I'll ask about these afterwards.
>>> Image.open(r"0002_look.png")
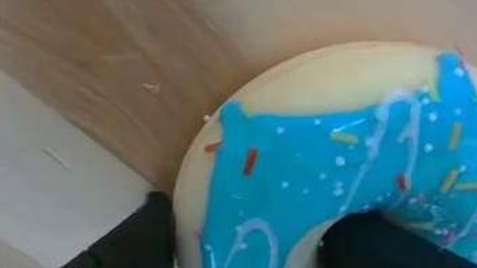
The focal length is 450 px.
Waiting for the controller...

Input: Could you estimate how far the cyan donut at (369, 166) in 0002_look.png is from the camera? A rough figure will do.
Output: 0.08 m
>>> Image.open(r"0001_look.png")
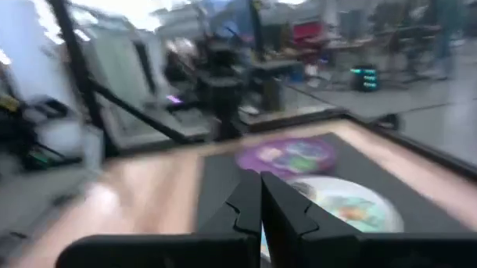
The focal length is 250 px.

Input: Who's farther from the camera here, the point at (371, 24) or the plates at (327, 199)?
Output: The point at (371, 24)
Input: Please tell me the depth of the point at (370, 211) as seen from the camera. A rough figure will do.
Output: 0.32 m
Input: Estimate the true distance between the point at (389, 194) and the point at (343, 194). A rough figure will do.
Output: 0.07 m
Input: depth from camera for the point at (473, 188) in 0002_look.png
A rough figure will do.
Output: 0.09 m
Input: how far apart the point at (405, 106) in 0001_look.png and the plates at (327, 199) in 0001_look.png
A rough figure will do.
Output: 3.15 m
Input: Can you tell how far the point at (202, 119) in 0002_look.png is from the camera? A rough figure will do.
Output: 0.10 m
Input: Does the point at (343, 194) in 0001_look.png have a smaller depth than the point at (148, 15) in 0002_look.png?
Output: No
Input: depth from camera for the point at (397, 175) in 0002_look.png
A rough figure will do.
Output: 0.09 m
